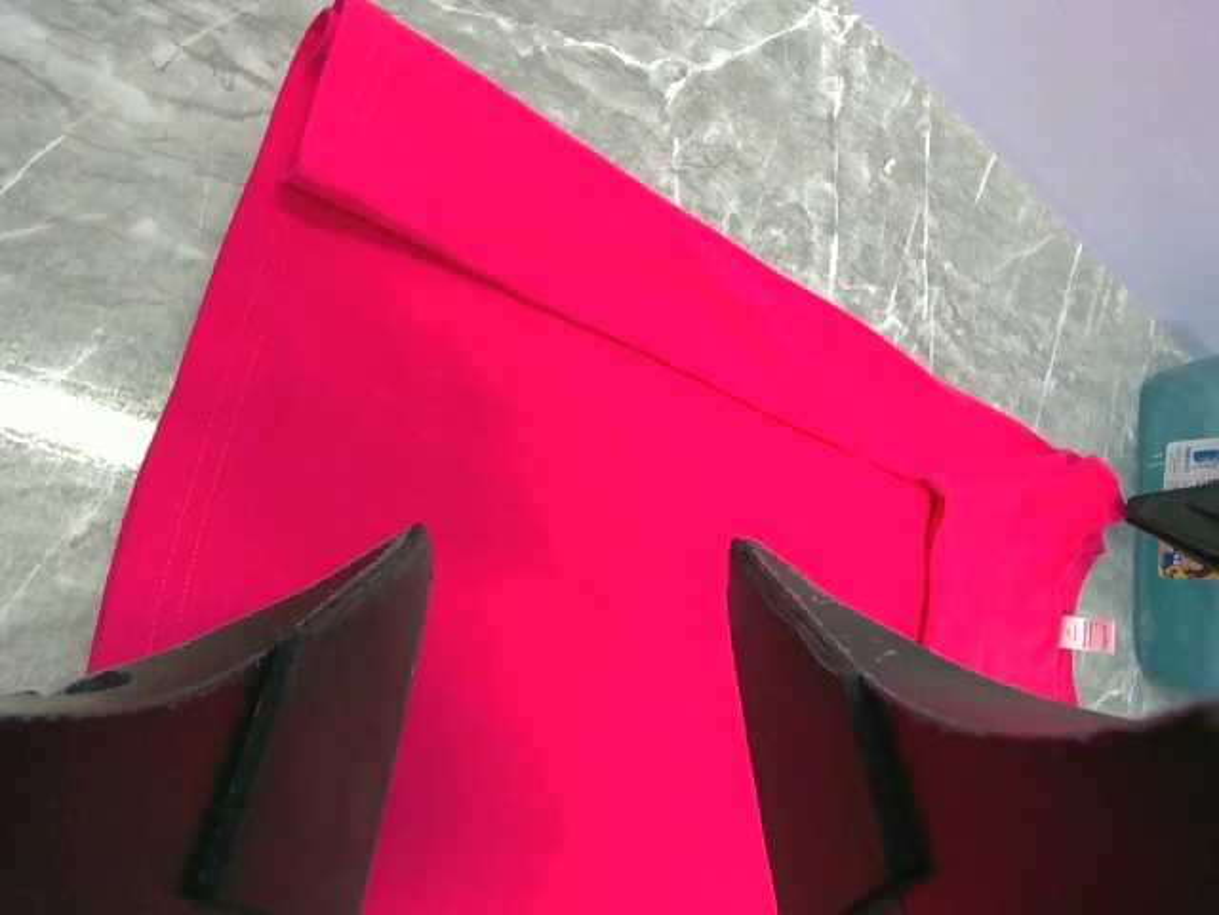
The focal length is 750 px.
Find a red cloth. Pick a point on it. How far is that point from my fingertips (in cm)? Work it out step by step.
Where the fingertips would meet: at (577, 551), depth ≈ 14.9 cm
Red cloth: at (463, 332), depth ≈ 31.3 cm
Ahead = object depth − fingertip depth = 31.3 − 14.9 = 16.4 cm
Right of the fingertips ≈ -5.4 cm
Down from the fingertips ≈ -7.2 cm
Total distance = √(ahead² + right² + down²) = √(16.4² + (-5.4)² + (-7.2)²) = 18.7 cm
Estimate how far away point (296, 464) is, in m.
0.27
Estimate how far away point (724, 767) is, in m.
0.38
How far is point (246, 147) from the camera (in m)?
0.27
